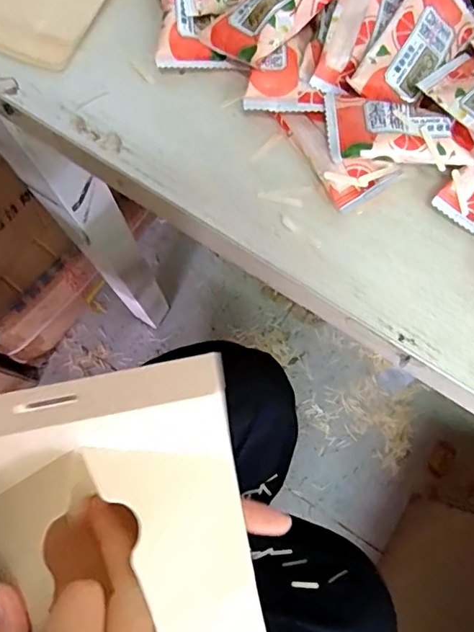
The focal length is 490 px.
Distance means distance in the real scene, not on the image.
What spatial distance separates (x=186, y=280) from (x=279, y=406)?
587mm

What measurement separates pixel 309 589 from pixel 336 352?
1.927 feet

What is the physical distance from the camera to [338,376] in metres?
0.943

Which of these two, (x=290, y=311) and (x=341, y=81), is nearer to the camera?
(x=341, y=81)

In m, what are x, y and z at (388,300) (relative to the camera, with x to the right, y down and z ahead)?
(0.069, -0.007, 0.223)

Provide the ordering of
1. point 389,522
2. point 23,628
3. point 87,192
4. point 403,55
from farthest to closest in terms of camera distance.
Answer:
1. point 389,522
2. point 87,192
3. point 403,55
4. point 23,628

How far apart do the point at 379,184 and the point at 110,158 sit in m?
0.129

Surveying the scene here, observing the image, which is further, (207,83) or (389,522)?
(389,522)

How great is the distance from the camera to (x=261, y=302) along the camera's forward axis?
971 mm

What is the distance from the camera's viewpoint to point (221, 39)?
0.235 metres

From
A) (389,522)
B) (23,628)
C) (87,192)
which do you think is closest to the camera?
(23,628)

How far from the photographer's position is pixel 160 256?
1.039 meters

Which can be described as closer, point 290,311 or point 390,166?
point 390,166

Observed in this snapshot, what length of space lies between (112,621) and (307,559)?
28.0 centimetres

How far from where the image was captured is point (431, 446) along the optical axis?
903 mm

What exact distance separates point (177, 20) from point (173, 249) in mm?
803

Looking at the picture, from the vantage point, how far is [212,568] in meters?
0.232

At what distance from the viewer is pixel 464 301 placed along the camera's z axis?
0.225 m

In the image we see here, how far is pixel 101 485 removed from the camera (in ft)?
0.680

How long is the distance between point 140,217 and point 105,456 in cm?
69.1

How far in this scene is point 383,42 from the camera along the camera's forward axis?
0.224 metres

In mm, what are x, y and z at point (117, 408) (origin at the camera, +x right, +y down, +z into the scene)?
(-42, 32, 173)

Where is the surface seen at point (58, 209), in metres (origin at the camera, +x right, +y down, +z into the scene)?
(-0.161, -0.096, 0.439)
